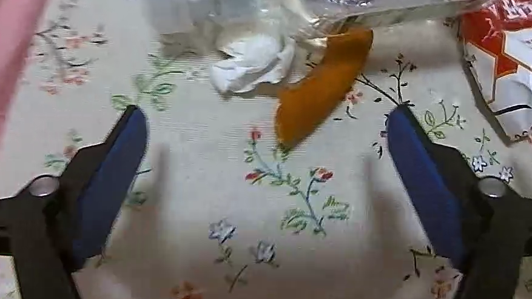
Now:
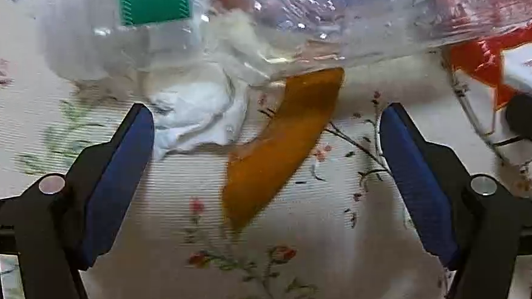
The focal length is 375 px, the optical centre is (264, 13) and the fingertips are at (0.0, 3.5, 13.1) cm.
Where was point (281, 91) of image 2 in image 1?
[323, 49]
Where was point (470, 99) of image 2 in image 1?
[476, 69]
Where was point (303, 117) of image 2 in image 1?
[339, 66]
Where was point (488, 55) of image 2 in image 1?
[493, 30]
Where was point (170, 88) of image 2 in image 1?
[240, 39]
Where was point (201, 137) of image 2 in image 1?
[260, 78]
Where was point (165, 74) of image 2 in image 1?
[236, 29]
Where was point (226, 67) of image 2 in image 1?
[280, 27]
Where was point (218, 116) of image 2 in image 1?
[273, 60]
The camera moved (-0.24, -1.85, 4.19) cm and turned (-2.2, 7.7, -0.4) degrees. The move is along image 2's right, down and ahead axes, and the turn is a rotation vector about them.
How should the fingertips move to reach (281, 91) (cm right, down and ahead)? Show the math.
In image 1: (323, 49)
Lens distortion: small
Without the rotation = (323, 49) rotated by (2.2, -7.7, 0.4) degrees = (272, 34)
Parallax in y = 34 − 91 = -57 px
Pixels from centre = 34 − 13 = 21 px
Depth = (focal length × move down − pixels from centre × move ahead) / parallax = (375 × (-1.85) − 21 × 4.19) / (-57) = (-693.75 − 87.99) / (-57) = -781.74 / (-57) = 13.7 cm
Right of the camera = (x − centre x) × depth / focal length = (281 − 264) × 13.7 / 375 = 0.6 cm
Down from the camera = (y − centre y) × depth / focal length = (91 − 13) × 13.7 / 375 = 2.8 cm
From the fingertips = (right, down, depth) − fingertips = (0.6, 2.8, 13.7) − (0.0, 3.5, 13.1) = (0.6, -0.7, 0.6) cm
Between the fingers? maybe
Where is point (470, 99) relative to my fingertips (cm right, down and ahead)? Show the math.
In image 1: (476, 69)
Lens distortion: too large to triangulate
Depth by eye ≈ 14.8 cm
Right of the camera ≈ 9.3 cm
Down from the camera ≈ 3.9 cm
From the fingertips = (right, down, depth) − fingertips = (9.3, 3.9, 14.8) − (0.0, 3.5, 13.1) = (9.3, 0.4, 1.7) cm
Between the fingers? no
